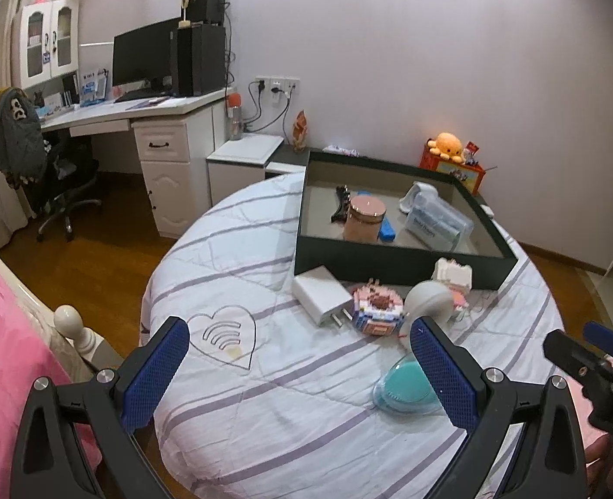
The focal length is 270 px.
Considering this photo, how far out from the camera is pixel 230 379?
0.626 feet

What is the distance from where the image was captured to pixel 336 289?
25.4cm

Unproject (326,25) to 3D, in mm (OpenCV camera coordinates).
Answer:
(111, -1123, 992)

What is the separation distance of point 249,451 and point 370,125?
1.48 m

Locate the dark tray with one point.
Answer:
(391, 259)

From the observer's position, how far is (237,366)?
0.20 metres

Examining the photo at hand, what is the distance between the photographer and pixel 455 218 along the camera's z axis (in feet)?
0.99

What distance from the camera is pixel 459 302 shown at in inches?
8.83

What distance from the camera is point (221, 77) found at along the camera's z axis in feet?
3.73

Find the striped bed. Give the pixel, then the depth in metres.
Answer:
[286, 390], 0.190 metres

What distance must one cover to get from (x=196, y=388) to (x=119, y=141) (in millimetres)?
2170

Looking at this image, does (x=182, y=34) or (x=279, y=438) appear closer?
(x=279, y=438)

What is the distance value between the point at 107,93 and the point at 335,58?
5.208 ft

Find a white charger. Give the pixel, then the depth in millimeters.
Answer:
(319,292), 248 millimeters

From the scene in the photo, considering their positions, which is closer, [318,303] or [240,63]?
[318,303]

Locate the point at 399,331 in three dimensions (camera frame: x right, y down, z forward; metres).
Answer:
(0.087, 0.077, 0.232)

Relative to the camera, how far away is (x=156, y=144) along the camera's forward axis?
977 millimetres

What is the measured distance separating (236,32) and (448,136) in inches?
48.69

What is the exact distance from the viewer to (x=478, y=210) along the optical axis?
35.6 centimetres

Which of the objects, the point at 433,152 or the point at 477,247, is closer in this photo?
the point at 477,247
